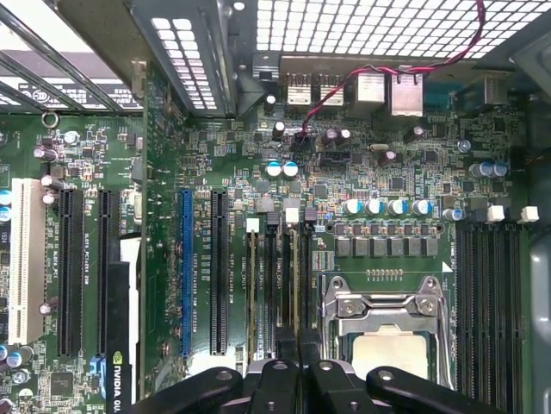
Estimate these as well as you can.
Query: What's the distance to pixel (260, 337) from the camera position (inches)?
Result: Approximately 7.6 inches.
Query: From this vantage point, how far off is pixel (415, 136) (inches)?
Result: I'd say 7.7 inches.
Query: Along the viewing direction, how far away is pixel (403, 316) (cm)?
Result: The camera is 19.3 centimetres from pixel (403, 316).
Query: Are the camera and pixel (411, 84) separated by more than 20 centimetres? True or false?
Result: false
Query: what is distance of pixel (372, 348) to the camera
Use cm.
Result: It's about 19.1 centimetres away.
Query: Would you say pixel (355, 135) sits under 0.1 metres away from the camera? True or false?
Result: false
